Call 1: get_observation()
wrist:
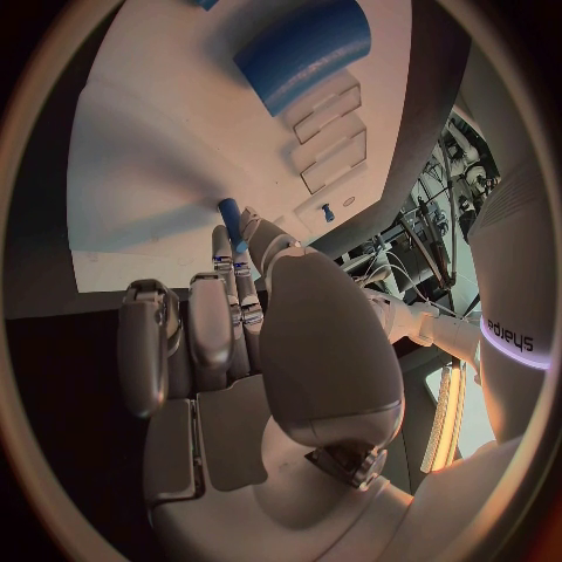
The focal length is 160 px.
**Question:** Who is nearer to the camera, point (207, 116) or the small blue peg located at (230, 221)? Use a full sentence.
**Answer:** For point (207, 116) versus the small blue peg located at (230, 221), closer to the camera is point (207, 116).

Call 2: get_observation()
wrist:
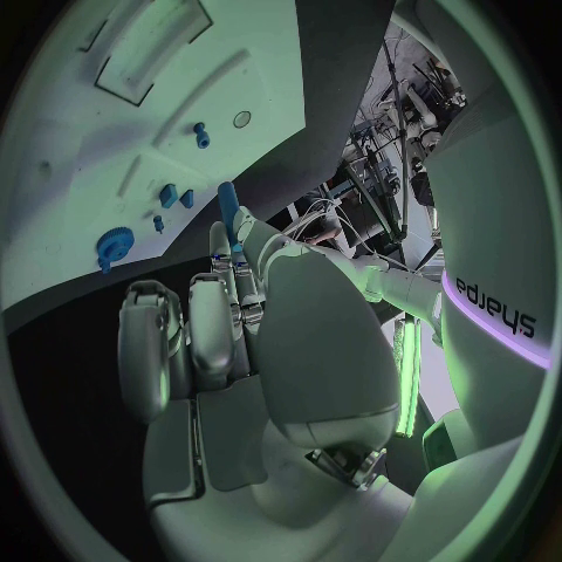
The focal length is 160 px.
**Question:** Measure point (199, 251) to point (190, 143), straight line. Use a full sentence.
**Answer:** The Euclidean distance from point (199, 251) to point (190, 143) measures 44.4 centimetres.

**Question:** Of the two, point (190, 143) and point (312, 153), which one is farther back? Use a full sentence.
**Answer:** Checking point (190, 143) against point (312, 153), the farther from the camera turns out to be point (312, 153).

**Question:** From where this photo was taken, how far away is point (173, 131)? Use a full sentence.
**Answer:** Along the camera's viewing axis, point (173, 131) is 10.6 centimetres out.

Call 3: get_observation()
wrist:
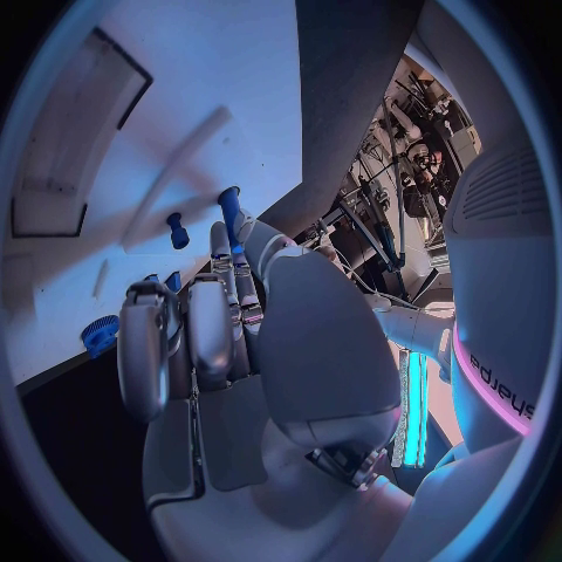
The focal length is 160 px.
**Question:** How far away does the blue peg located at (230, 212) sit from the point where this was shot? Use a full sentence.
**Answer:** Along the camera's viewing axis, the blue peg located at (230, 212) is 12.1 centimetres out.

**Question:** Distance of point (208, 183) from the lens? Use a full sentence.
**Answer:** In camera coordinates, point (208, 183) has a depth of 10.3 centimetres.

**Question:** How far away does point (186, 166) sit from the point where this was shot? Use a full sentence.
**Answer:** Point (186, 166) appears at a camera distance of 7.8 centimetres.

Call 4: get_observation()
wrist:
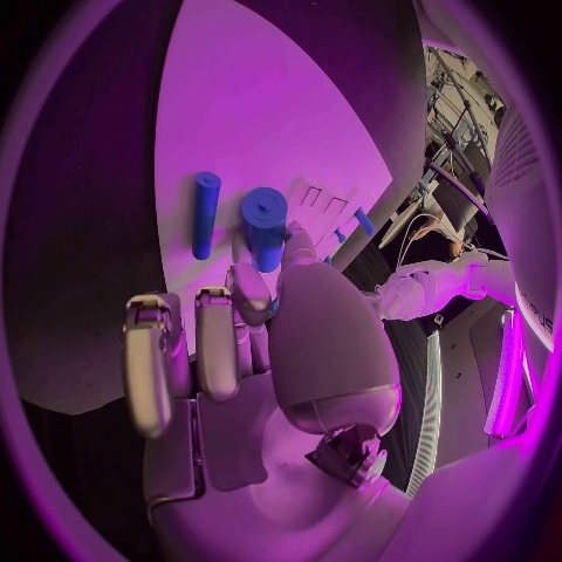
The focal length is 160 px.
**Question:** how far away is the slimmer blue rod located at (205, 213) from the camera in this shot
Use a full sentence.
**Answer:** From the lens, the slimmer blue rod located at (205, 213) is about 8.2 centimetres away.

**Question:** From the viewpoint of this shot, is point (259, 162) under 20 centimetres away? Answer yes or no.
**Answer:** yes

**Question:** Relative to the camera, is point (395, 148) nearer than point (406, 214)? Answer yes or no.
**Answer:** yes

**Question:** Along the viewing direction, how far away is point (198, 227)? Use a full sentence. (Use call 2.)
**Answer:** As far as I can tell, point (198, 227) is 36.2 centimetres from the camera.

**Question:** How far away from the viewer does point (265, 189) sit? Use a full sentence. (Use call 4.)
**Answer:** Point (265, 189) has a depth from the camera of 11.0 centimetres.

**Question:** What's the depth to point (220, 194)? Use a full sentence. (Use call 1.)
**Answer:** In camera coordinates, point (220, 194) has a depth of 13.5 centimetres.

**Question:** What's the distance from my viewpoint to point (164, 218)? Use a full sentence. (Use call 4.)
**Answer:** The distance between the lens and point (164, 218) is 8.0 centimetres.

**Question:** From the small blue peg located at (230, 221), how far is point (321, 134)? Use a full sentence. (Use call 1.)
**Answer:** The 3D distance between the small blue peg located at (230, 221) and point (321, 134) comes to 9.4 centimetres.

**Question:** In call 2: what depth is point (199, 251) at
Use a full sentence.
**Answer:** The distance between the lens and point (199, 251) is 53.3 centimetres.

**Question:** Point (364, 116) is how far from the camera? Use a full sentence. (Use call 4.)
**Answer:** The depth of point (364, 116) is 10.7 centimetres.

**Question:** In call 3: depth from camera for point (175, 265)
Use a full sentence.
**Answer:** The distance between the camera and point (175, 265) comes out to 16.6 centimetres.

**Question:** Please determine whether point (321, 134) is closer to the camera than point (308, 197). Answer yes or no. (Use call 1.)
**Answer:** yes

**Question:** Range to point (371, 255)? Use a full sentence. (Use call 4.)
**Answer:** Relative to the camera, point (371, 255) sits at a depth of 176.3 centimetres.

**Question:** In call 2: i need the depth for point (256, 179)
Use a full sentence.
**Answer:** The distance between the lens and point (256, 179) is 31.2 centimetres.

